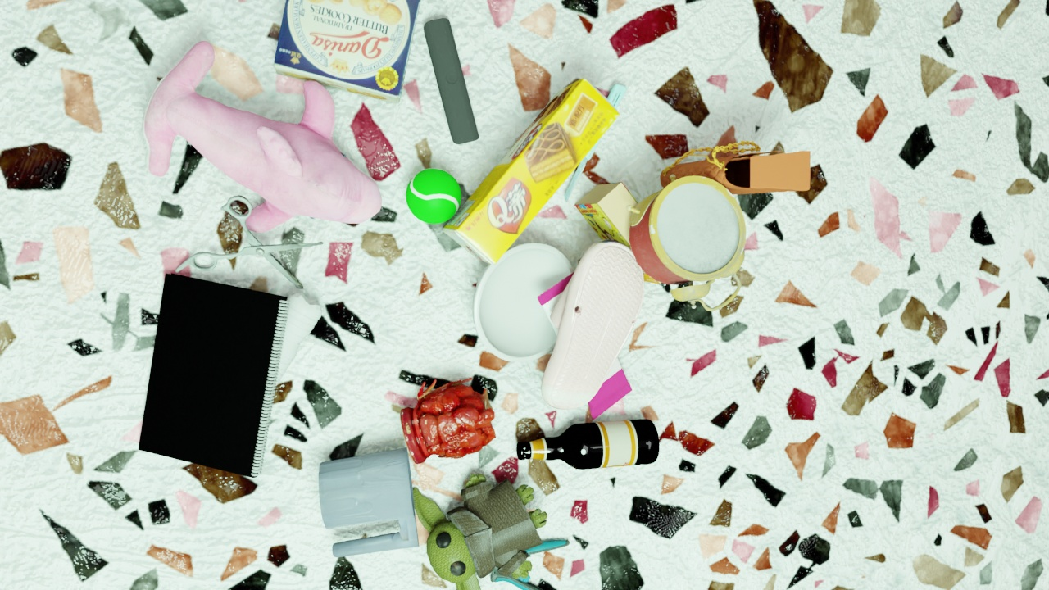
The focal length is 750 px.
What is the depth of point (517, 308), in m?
0.909
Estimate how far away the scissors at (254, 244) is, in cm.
84.9
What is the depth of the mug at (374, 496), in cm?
90.1
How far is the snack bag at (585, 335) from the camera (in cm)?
95.9
